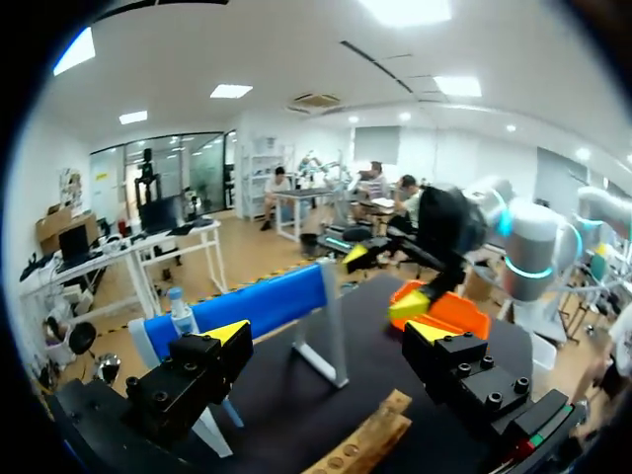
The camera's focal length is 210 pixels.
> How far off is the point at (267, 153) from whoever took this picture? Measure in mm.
4352
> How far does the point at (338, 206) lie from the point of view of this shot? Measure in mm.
2972
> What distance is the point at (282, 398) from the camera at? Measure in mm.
337
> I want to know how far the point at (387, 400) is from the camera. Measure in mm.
263
